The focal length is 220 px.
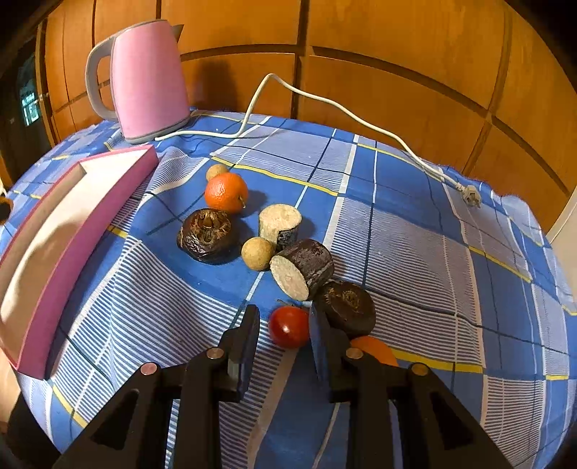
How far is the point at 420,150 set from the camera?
34.6 centimetres

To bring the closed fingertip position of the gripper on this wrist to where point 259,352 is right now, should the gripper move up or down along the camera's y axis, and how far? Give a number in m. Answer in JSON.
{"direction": "down", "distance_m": 0.025}

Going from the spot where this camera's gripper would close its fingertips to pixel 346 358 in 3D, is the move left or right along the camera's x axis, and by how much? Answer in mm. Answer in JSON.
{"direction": "right", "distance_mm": 21}

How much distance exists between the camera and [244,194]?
0.614ft

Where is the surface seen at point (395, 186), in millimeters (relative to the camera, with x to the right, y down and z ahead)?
(148, -86, 258)

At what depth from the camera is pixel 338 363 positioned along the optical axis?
0.232 ft

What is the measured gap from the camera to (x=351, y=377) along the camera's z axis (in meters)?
0.065

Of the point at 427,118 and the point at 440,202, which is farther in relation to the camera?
the point at 427,118

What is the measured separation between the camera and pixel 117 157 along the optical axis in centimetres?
23.6

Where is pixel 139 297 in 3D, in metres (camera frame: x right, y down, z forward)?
(-0.089, 0.029, 0.115)

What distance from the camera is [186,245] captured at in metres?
0.154

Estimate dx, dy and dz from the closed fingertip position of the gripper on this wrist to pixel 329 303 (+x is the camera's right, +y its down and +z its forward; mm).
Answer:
(26, -5, -1)

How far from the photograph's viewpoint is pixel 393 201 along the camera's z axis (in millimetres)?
237

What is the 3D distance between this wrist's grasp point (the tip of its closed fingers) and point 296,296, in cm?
1.9

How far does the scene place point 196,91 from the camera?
0.399 meters

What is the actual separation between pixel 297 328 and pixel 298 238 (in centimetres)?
8.9

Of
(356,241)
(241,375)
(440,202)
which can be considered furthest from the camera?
(440,202)

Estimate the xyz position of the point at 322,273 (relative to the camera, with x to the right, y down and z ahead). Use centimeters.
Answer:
(2.5, 1.4, 13.7)

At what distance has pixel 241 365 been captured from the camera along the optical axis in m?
0.072

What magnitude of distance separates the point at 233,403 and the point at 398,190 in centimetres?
28.7

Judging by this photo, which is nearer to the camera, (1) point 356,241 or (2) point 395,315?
(2) point 395,315

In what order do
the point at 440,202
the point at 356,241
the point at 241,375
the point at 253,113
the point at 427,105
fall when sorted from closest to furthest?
the point at 241,375
the point at 356,241
the point at 440,202
the point at 427,105
the point at 253,113

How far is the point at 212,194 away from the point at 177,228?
4.3cm

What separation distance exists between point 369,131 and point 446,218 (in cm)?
23.2

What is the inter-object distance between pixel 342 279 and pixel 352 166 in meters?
0.185

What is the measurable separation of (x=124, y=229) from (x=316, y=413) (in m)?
0.221

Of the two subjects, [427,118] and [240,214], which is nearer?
[240,214]
